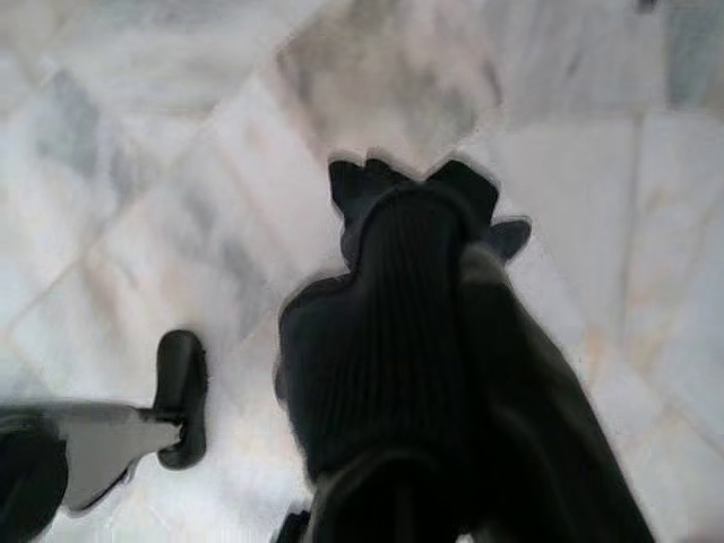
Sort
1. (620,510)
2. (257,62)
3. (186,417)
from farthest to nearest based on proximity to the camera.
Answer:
(257,62), (186,417), (620,510)

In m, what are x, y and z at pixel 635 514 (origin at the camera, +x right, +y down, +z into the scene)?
(0.039, 0.036, 0.066)

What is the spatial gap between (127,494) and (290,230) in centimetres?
43.2

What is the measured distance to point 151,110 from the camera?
0.696 m

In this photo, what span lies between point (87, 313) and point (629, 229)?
2.584ft

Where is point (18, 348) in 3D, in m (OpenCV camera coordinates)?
(-0.502, 0.122, 0.668)

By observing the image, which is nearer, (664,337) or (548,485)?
(548,485)

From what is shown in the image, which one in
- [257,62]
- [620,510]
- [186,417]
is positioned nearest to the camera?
[620,510]

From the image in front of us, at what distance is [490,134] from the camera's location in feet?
2.182

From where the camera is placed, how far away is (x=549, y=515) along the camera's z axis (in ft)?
0.207

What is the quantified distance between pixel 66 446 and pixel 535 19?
0.778 m

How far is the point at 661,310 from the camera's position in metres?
0.632

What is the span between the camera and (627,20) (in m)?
0.679

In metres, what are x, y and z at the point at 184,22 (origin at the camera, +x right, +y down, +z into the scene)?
(-0.276, -0.380, 0.712)

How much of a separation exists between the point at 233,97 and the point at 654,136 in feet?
2.032

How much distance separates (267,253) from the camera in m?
0.659

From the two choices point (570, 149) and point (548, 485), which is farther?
point (570, 149)

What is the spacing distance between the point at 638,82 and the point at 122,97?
30.41 inches

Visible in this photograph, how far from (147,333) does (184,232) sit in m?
0.154

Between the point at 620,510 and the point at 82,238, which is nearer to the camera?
the point at 620,510

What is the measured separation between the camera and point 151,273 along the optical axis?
66.6 cm

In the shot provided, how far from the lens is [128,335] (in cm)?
65.8

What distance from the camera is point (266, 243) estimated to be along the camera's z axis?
0.661m
